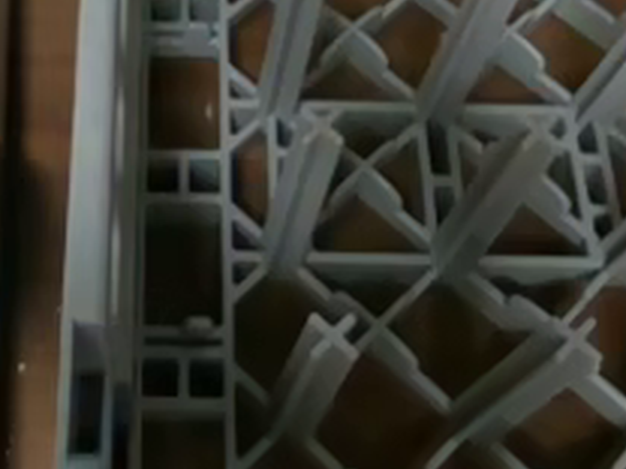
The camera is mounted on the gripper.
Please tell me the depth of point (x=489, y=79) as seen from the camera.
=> It's about 35.5 cm away.
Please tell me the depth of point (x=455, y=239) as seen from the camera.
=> It's about 29.6 cm away.
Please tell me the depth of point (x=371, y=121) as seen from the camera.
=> It's about 33.7 cm away.
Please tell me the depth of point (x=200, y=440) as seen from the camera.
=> It's about 28.3 cm away.
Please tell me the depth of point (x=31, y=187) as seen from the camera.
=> It's about 31.8 cm away.
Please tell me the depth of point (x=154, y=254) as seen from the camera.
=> It's about 30.5 cm away.
